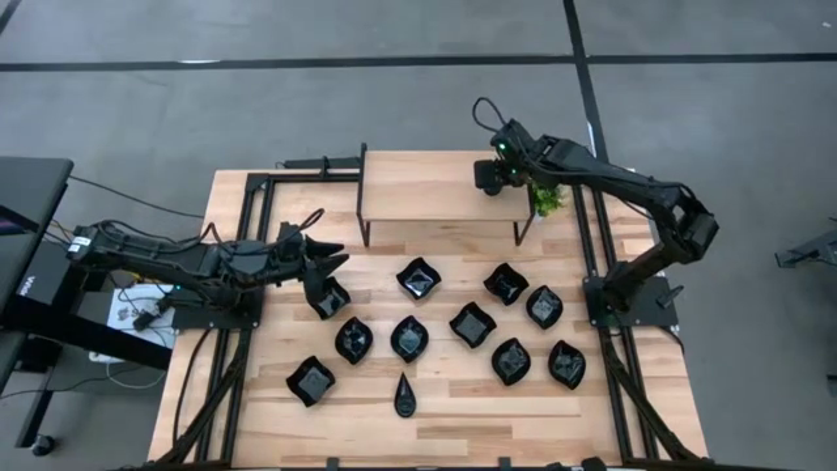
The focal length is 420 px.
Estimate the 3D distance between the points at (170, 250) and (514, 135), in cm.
66.4
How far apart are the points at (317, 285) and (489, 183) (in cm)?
42.4
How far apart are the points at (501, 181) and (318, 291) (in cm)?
45.9
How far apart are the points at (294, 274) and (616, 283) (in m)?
0.669
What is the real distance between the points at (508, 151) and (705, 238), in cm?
36.0
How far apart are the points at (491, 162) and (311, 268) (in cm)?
43.6
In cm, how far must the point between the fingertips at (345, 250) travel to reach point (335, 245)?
2.4
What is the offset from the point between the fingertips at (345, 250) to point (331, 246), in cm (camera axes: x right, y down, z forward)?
-2.9, -0.8, -0.2
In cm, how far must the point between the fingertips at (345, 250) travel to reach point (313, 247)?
6.5
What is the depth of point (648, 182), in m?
0.679
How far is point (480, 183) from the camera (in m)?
0.901
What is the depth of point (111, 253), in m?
0.736
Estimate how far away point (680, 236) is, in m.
0.660
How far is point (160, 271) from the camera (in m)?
0.845
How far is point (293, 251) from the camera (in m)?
0.759
